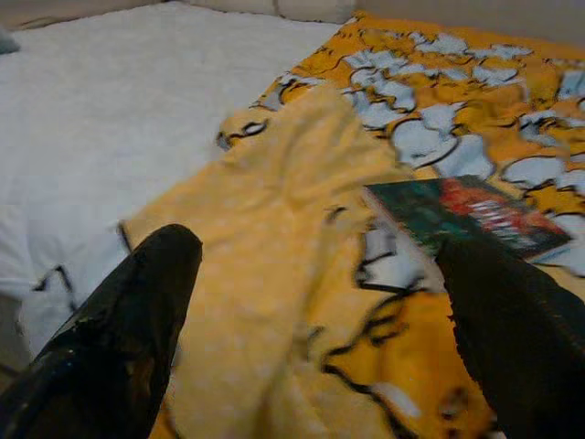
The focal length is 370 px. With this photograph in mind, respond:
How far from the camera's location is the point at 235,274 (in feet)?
1.096

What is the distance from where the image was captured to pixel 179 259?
8.9 centimetres

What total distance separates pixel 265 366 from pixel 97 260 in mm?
192

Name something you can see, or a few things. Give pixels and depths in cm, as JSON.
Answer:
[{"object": "blanket", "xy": [275, 275], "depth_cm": 32.9}]

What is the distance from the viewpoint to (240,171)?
420 mm

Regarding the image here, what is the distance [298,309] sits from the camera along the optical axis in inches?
12.09

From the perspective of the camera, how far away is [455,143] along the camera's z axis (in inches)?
21.37

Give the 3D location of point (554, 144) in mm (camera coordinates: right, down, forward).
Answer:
(407, -113, 572)

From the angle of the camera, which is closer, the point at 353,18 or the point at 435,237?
the point at 435,237

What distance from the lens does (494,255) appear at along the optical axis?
0.083 meters

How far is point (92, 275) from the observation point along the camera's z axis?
346 mm

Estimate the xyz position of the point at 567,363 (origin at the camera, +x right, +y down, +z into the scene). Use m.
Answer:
(0.045, 0.024, 0.060)

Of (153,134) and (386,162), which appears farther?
(153,134)

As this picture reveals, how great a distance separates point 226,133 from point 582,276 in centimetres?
42.1

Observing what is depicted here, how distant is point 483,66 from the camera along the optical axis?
0.888m

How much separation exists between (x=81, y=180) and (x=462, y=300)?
489 millimetres

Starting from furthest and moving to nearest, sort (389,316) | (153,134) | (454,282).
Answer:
(153,134) → (389,316) → (454,282)

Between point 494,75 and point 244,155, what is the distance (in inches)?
27.59
